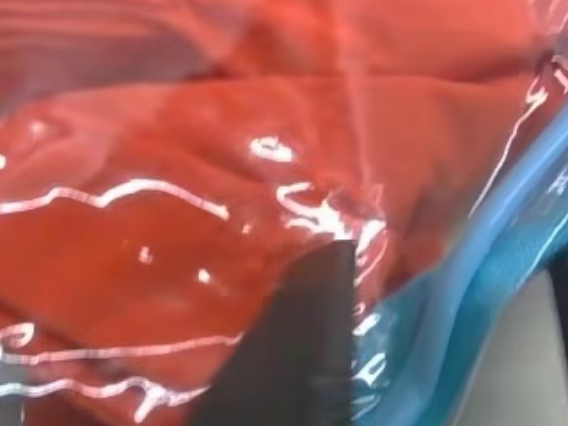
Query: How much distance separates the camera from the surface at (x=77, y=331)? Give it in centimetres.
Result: The depth of the surface at (x=77, y=331) is 9.9 cm.
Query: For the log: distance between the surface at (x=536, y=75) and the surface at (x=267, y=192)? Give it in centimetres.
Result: As the crow flies, the surface at (x=536, y=75) to the surface at (x=267, y=192) is 5.5 cm.
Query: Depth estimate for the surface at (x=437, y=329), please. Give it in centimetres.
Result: Seen from the camera, the surface at (x=437, y=329) lies at a depth of 9.1 cm.
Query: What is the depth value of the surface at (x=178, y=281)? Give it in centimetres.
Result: In this image, the depth of the surface at (x=178, y=281) is roughly 10.4 cm.
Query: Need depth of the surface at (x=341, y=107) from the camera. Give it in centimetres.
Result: The z-distance from the camera to the surface at (x=341, y=107) is 11.8 cm.
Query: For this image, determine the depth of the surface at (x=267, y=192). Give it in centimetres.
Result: Along the camera's viewing axis, the surface at (x=267, y=192) is 11.0 cm out.
